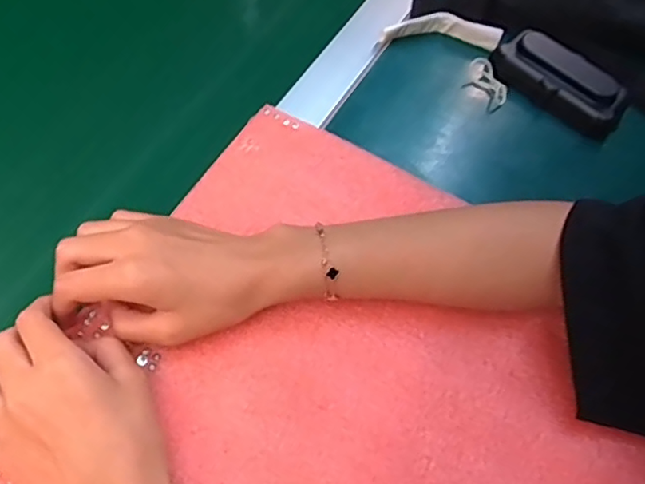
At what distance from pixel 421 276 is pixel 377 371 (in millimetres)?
62

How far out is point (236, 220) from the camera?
387mm

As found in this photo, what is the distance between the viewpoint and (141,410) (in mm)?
294

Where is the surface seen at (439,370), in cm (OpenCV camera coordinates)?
(6.9, 7.6, 35.3)

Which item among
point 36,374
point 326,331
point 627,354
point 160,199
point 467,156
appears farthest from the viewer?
point 160,199

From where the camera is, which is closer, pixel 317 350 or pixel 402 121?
pixel 317 350

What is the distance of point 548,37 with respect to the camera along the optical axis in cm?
46.7

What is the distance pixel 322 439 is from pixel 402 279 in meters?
0.100

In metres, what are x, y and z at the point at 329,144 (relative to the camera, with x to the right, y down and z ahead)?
(0.005, -0.069, 0.419)

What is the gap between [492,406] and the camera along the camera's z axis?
34.7 centimetres

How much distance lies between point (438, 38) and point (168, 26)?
2.597 ft

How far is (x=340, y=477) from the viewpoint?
1.046ft

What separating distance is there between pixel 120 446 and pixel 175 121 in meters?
1.097

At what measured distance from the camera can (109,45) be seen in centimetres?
109.5

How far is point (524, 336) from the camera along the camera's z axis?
0.370 m

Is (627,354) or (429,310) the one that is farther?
(429,310)

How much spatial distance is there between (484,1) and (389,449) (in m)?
0.355

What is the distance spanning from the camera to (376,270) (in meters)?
0.336

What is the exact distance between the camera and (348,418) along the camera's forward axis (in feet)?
1.093

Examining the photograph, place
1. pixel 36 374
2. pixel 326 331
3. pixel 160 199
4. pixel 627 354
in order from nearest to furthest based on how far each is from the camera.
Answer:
1. pixel 36 374
2. pixel 627 354
3. pixel 326 331
4. pixel 160 199

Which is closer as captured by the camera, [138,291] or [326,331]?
[138,291]

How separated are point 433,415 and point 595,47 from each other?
0.324 meters

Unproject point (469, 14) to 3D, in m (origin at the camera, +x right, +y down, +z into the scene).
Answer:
(0.117, -0.182, 0.479)
